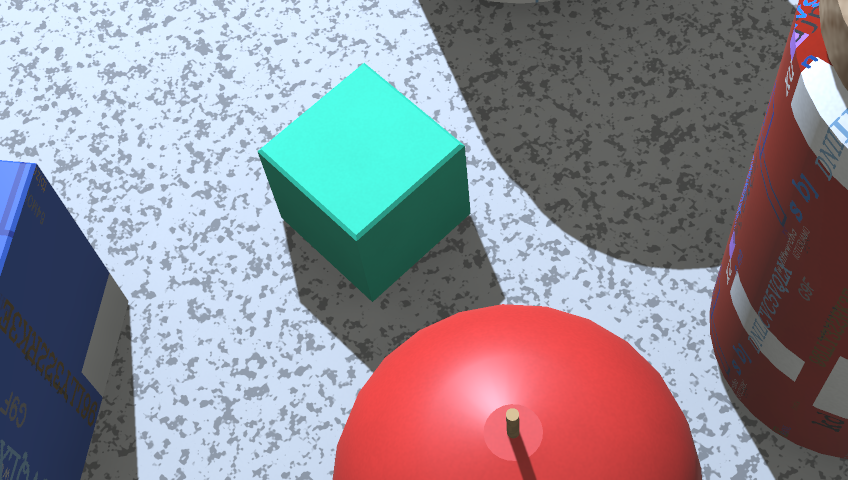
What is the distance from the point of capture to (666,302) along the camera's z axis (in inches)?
13.46

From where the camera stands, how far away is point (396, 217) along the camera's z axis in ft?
1.062

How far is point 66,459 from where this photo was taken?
320 mm

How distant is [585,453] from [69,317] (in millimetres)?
137

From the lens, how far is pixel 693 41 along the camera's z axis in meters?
0.380

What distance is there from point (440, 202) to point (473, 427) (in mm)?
98

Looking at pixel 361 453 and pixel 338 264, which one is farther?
pixel 338 264

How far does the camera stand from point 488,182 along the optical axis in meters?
0.363

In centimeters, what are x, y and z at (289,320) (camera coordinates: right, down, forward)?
(-3.7, 2.2, 34.8)

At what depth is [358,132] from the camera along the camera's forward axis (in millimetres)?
329

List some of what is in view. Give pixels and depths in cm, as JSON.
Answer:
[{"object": "cube", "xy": [368, 180], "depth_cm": 32.2}]

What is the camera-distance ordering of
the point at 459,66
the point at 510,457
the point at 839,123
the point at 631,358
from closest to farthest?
the point at 839,123 → the point at 510,457 → the point at 631,358 → the point at 459,66

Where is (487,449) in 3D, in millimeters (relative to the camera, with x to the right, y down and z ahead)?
(12, 41, 249)

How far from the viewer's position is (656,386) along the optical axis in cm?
26.9

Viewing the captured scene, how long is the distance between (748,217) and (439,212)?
95mm

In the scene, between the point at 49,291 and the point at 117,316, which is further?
the point at 117,316

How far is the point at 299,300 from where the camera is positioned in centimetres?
35.0

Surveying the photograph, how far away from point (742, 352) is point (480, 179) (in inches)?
3.74
